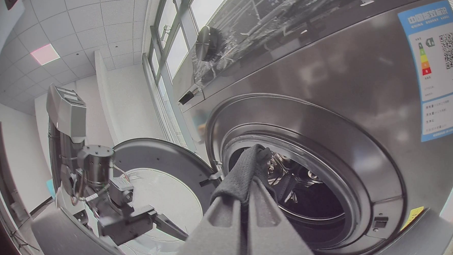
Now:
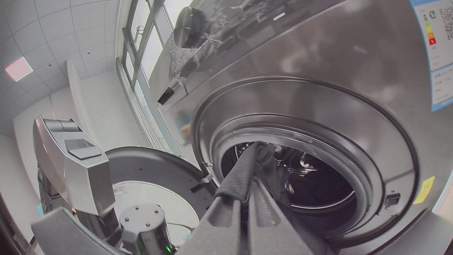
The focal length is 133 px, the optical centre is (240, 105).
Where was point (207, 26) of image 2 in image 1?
[222, 46]
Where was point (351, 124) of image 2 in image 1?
[342, 144]
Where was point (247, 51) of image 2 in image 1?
[255, 70]
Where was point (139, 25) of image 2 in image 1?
[166, 25]
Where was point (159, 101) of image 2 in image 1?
[180, 101]
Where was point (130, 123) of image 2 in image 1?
[151, 115]
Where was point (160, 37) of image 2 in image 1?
[186, 38]
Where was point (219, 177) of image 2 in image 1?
[226, 176]
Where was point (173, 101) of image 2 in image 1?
[192, 103]
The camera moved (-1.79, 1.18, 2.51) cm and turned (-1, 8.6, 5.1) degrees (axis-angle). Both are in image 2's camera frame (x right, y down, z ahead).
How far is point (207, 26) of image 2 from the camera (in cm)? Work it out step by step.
Same point in image 1: (222, 46)
Lens distortion: too large to triangulate
Depth by eye ≈ 14.7 cm
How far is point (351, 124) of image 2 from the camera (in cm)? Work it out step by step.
Same point in image 1: (342, 144)
Lens distortion: too large to triangulate
Depth by eye ≈ 10.9 cm
